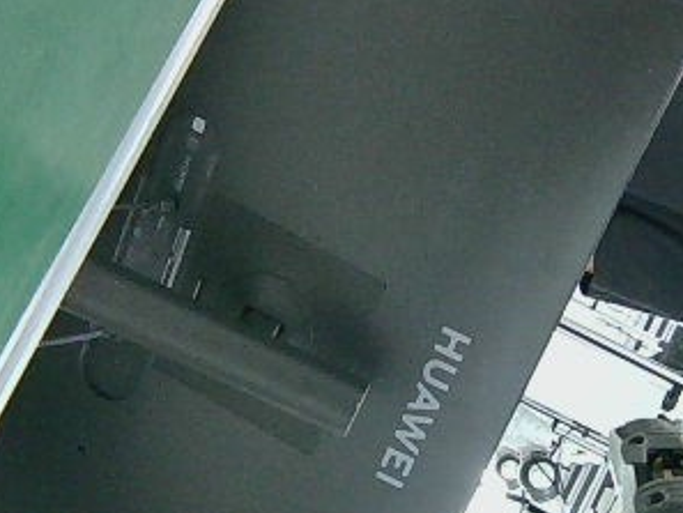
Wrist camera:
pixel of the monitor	(348, 274)
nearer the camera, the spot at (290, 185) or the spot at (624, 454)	the spot at (624, 454)
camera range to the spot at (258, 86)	641mm
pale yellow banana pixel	not in frame
